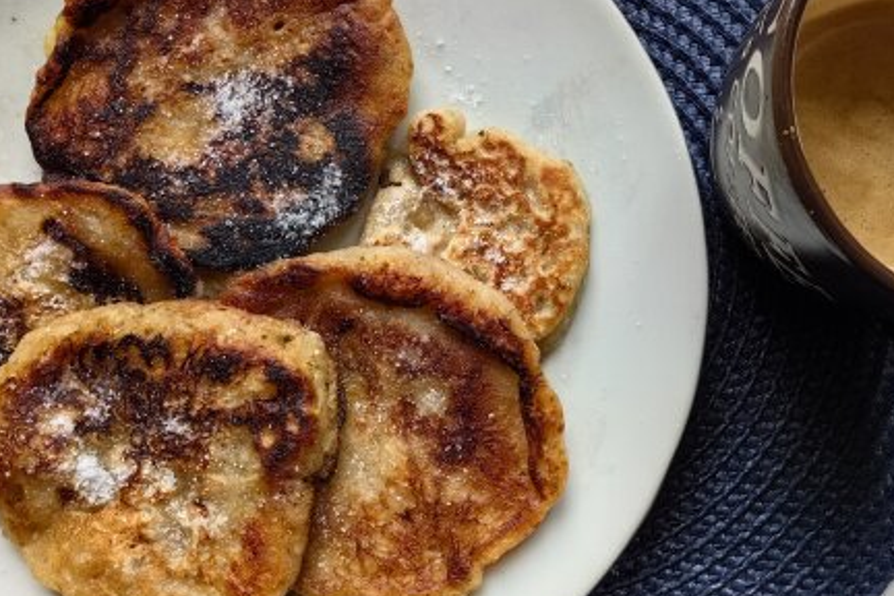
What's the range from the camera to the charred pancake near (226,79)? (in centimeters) 54.2
